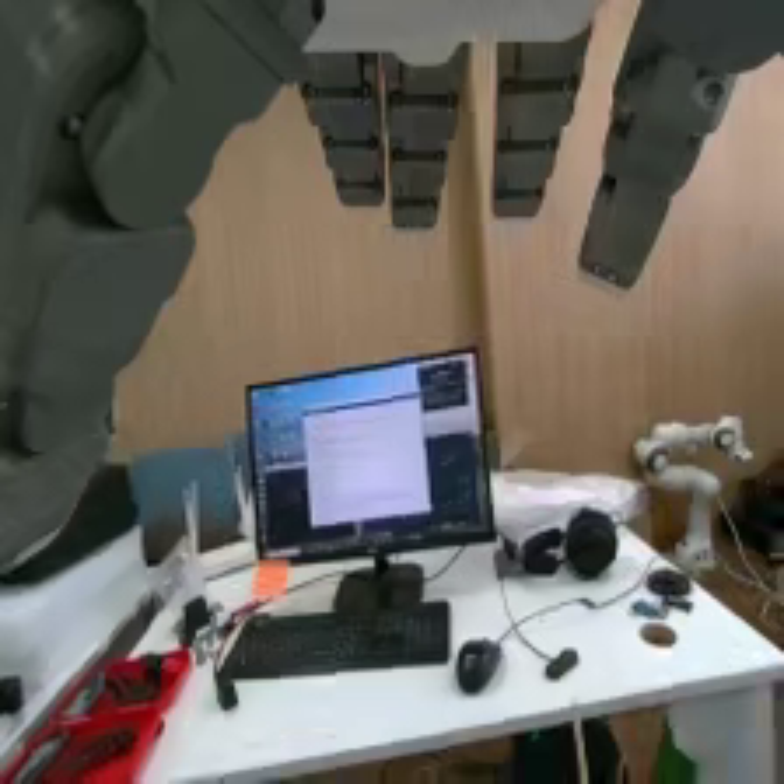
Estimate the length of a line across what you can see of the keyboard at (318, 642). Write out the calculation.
Physical size ≈ 44.1 cm
Edges: (231, 650), (450, 632)
Size in pixels = √((450 − 231)² + (650 − 632)²) = 220 px
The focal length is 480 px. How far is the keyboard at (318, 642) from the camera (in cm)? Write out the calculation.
Distance from the camera = focal length × physical size / size in pixels = 480 × 44.1 / 220 = 96.2 cm
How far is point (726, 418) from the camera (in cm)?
256.8
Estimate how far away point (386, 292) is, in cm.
281.9
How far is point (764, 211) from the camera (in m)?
2.715
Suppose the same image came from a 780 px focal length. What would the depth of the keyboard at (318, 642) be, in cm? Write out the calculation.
Distance from the camera = focal length × physical size / size in pixels = 780 × 44.1 / 220 = 156.4 cm
